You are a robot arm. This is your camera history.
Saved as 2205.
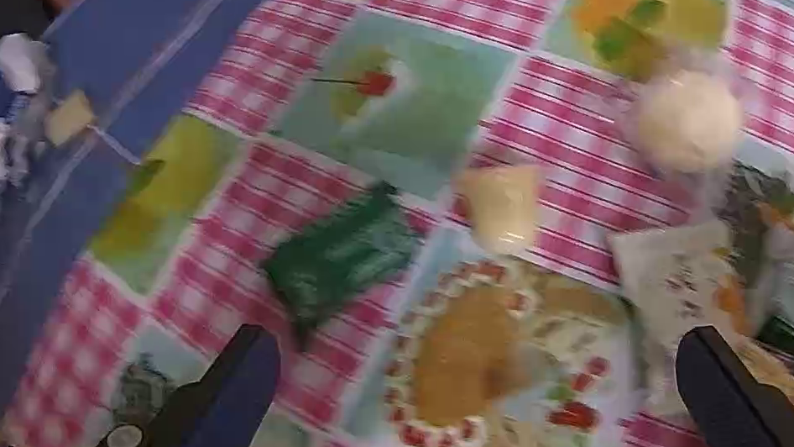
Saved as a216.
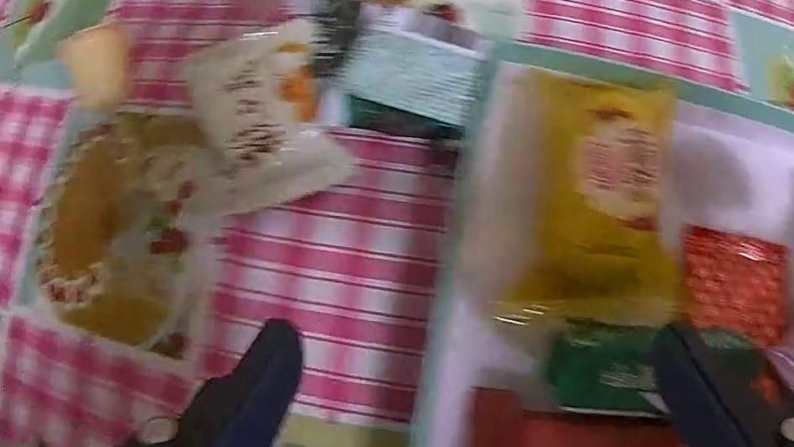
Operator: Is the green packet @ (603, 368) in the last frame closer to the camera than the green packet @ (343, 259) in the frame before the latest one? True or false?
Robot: true
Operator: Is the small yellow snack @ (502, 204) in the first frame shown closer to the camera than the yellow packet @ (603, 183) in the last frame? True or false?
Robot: false
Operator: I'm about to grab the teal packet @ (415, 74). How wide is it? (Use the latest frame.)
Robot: 56 mm
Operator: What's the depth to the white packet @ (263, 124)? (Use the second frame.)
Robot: 205 mm
